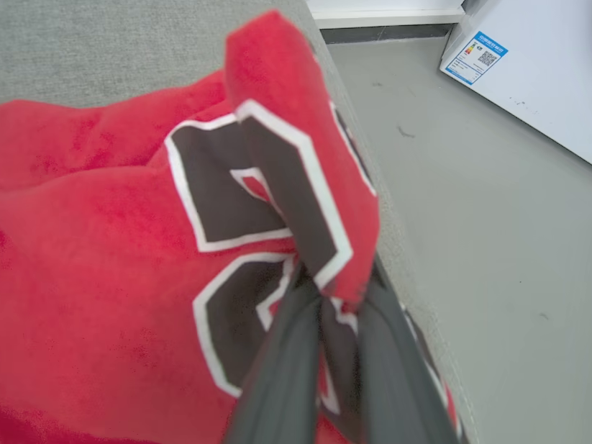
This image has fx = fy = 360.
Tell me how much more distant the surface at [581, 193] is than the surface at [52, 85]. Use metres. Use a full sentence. Along the optical axis, the surface at [581, 193] is offset behind the surface at [52, 85] by 0.517 metres.
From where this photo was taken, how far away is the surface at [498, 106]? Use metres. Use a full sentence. The range from the camera to the surface at [498, 106] is 0.744 metres.
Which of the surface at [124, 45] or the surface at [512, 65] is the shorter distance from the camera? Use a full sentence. Between the surface at [512, 65] and the surface at [124, 45], the nearer to the camera turns out to be the surface at [124, 45].
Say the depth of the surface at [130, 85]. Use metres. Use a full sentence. From where the picture was taken, the surface at [130, 85] is about 0.185 metres away.
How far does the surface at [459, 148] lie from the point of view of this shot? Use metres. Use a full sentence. The distance between the lens and the surface at [459, 148] is 0.663 metres.
